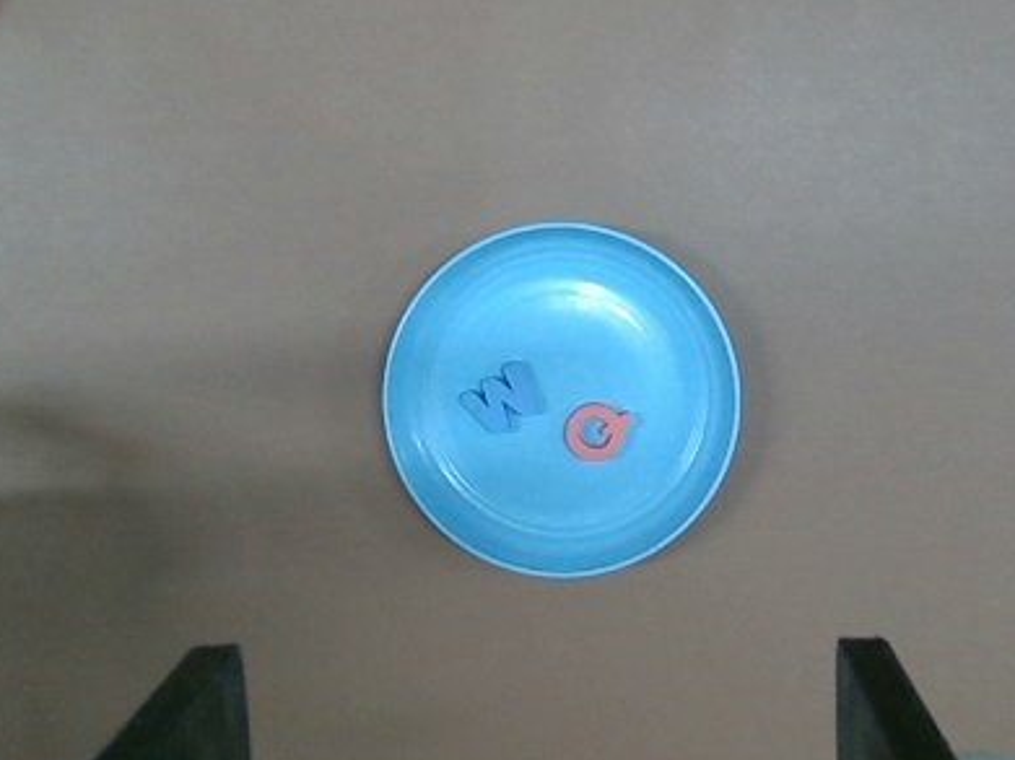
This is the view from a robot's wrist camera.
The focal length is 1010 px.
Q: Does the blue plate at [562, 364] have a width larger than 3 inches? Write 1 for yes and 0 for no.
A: 1
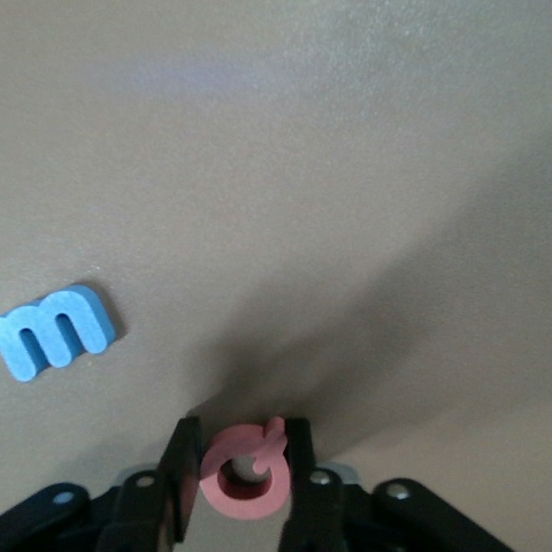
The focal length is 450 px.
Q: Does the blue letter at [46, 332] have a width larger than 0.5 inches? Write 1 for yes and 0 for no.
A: 1
